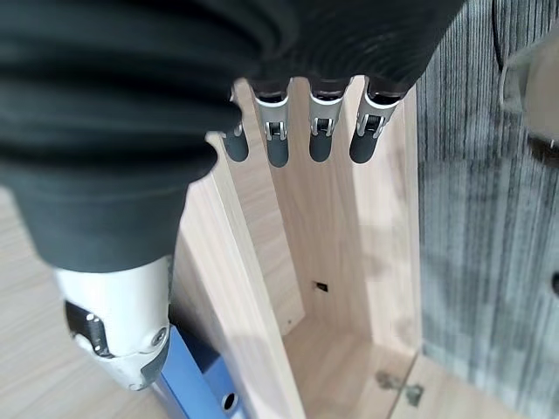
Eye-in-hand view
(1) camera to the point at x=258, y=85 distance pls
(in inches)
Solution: around 4.7 in
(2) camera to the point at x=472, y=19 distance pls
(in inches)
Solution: around 16.5 in
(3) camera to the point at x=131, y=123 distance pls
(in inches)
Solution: around 1.8 in
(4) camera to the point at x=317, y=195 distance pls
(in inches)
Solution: around 25.6 in
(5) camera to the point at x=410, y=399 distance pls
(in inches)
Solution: around 23.7 in
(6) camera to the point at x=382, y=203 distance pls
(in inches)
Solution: around 22.3 in
